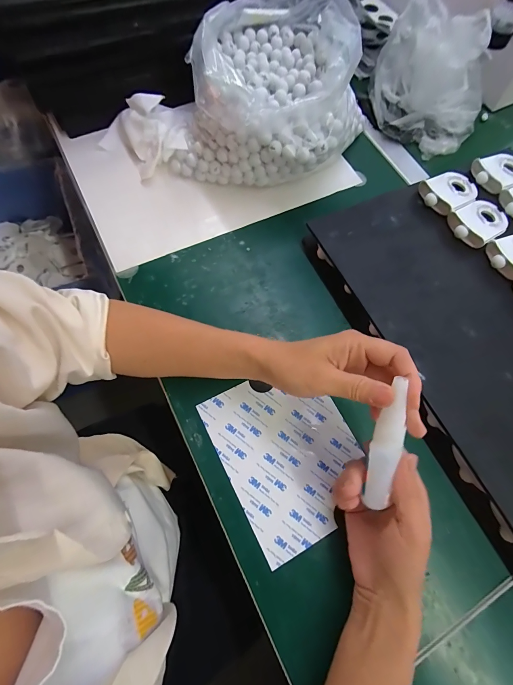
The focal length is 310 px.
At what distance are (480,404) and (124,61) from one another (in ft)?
2.007

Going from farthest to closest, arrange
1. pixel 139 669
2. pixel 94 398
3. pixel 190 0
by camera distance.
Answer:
1. pixel 94 398
2. pixel 190 0
3. pixel 139 669

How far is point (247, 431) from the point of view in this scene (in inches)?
12.79

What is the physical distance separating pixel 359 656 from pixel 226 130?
1.759 ft

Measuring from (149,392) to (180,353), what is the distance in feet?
1.104

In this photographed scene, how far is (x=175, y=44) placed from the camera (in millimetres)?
440

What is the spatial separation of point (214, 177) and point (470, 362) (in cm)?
40.8

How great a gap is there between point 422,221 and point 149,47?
433 mm

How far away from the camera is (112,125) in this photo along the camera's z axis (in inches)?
18.80

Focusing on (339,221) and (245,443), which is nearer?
(245,443)

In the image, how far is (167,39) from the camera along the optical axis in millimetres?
435

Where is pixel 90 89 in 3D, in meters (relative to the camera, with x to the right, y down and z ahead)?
(-0.223, -0.339, 0.441)

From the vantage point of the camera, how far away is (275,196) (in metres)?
0.460

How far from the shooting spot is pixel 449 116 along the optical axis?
504mm

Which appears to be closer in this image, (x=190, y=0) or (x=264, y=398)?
(x=264, y=398)

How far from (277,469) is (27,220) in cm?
102.4

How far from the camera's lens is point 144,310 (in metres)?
0.317

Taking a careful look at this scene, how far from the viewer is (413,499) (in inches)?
8.64

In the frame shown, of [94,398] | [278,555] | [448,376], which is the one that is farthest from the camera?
[94,398]

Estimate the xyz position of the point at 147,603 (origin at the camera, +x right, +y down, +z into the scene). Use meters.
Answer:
(-0.087, 0.212, 0.245)

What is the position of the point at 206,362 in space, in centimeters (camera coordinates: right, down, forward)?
(-4.7, 2.2, 30.3)

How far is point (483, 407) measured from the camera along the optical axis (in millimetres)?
305

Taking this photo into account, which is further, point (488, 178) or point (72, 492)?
point (488, 178)
